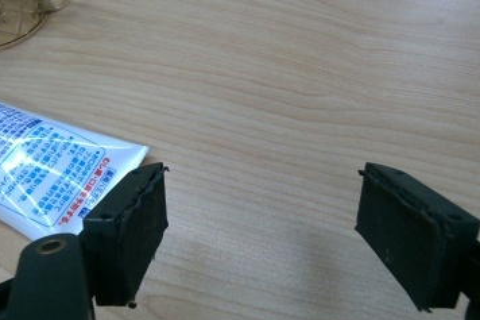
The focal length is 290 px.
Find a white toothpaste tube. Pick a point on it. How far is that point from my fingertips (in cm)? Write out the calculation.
Where the fingertips would meet: pixel (259, 178), depth ≈ 11.2 cm
White toothpaste tube: pixel (38, 168), depth ≈ 12.7 cm
Ahead = object depth - fingertip depth = 12.7 - 11.2 = 1.5 cm
Right of the fingertips ≈ -9.5 cm
Down from the fingertips ≈ -0.4 cm
Distance = sqrt(ahead^2 + right^2 + down^2) = sqrt(1.5^2 + (-9.5)^2 + (-0.4)^2) = 9.6 cm
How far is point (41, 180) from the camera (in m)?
0.12
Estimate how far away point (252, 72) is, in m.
0.18
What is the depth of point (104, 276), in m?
0.06
